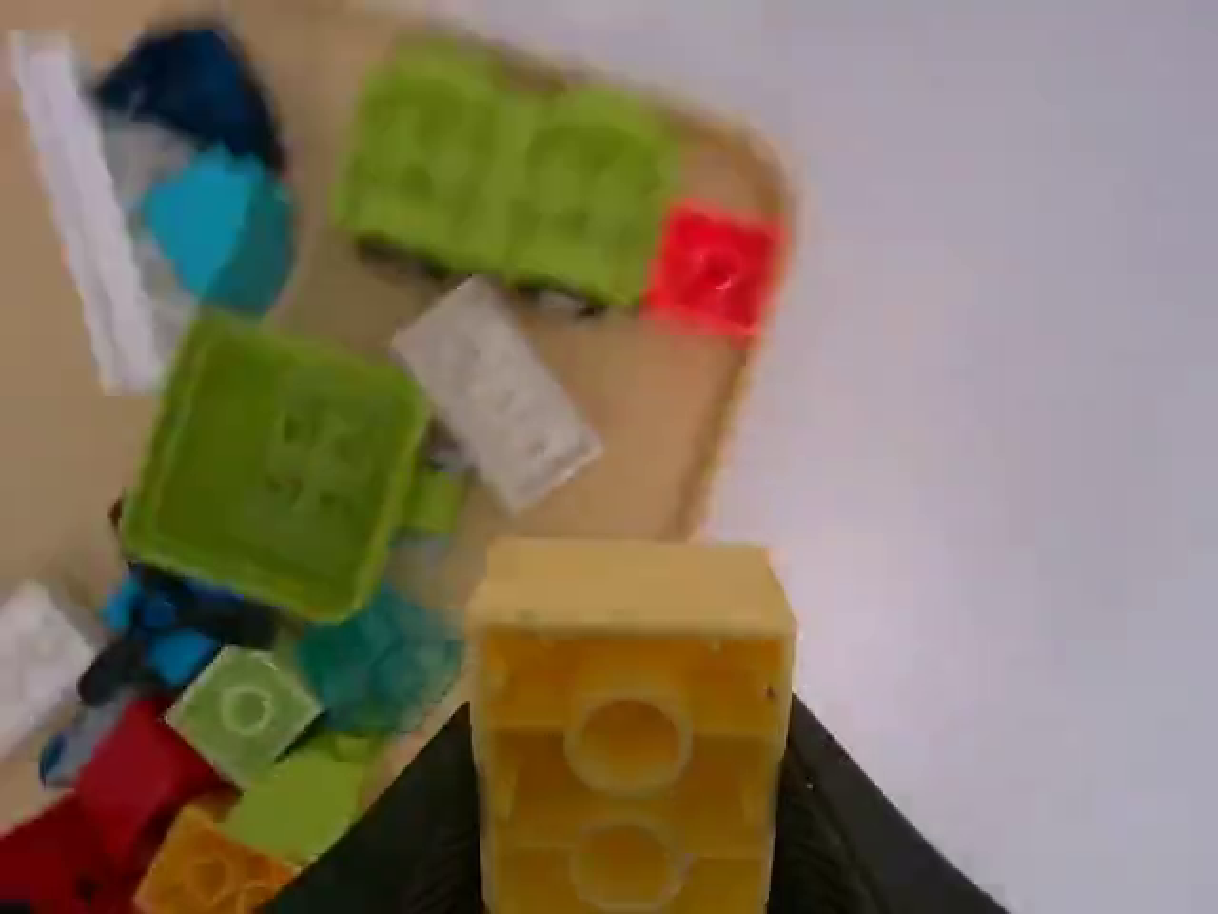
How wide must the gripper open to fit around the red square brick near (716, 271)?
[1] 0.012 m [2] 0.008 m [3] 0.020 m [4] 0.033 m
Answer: [4] 0.033 m
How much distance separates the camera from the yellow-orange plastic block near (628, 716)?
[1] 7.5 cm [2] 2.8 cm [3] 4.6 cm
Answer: [1] 7.5 cm
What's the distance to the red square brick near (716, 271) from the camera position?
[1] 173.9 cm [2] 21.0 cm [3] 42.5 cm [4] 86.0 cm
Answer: [2] 21.0 cm
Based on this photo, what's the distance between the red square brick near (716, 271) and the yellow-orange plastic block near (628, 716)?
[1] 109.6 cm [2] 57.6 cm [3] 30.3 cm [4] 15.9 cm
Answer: [4] 15.9 cm
